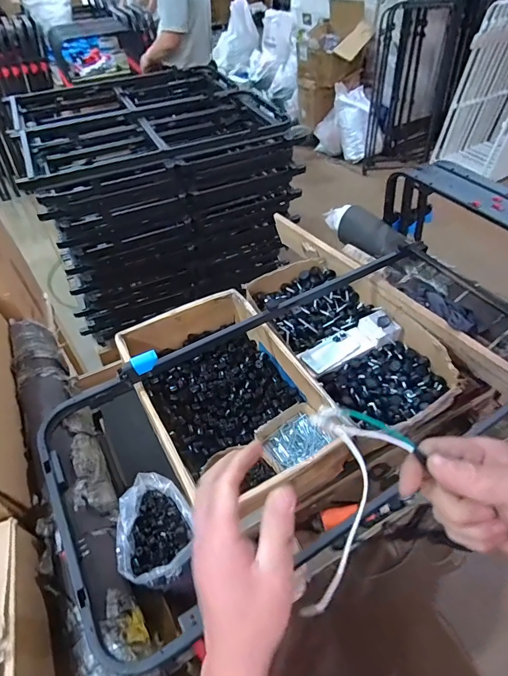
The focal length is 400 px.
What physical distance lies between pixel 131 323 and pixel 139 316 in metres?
0.055

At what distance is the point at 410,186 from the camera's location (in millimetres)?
1172

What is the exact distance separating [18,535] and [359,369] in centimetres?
78.6

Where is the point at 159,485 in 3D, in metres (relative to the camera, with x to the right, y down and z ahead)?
(-0.178, 0.277, 0.746)

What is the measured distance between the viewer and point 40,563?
640mm

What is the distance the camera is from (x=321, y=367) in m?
1.000

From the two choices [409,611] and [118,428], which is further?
[409,611]

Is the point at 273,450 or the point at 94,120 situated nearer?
the point at 273,450

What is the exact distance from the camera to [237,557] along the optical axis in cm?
30.6

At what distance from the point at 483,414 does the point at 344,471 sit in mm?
411

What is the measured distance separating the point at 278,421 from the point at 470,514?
0.609 metres

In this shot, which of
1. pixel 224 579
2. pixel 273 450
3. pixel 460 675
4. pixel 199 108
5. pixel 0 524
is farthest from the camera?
pixel 199 108

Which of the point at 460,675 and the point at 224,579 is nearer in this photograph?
the point at 224,579

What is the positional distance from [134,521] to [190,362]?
440 mm

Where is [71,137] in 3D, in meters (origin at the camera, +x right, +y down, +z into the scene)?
(-0.807, -0.888, 1.760)

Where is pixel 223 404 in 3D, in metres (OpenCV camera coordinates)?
(-0.074, 0.163, 0.970)

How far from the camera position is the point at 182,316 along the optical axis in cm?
106.8

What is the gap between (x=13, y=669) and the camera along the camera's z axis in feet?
1.677

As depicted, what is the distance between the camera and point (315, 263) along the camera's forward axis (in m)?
1.239

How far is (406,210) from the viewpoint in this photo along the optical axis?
1.238 metres

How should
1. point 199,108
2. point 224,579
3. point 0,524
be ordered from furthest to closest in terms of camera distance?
1. point 199,108
2. point 0,524
3. point 224,579

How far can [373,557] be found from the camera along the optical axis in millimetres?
1347

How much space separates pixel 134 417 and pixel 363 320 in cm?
66.0
